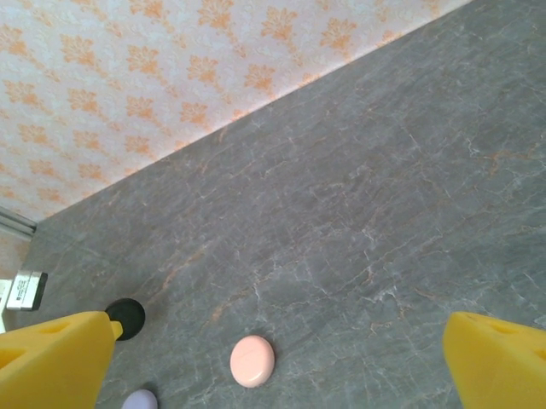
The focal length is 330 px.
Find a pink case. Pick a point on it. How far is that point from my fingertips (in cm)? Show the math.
Where the fingertips would meet: pixel (277, 327), depth ≈ 9.3 cm
Pink case: pixel (252, 360), depth ≈ 33.6 cm
Ahead = object depth - fingertip depth = 33.6 - 9.3 = 24.3 cm
Right of the fingertips ≈ -2.4 cm
Down from the fingertips ≈ 12.6 cm
Distance = √(ahead² + right² + down²) = √(24.3² + (-2.4)² + 12.6²) = 27.5 cm
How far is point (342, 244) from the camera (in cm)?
37.5
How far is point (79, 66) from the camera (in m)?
0.532
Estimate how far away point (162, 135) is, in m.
0.653
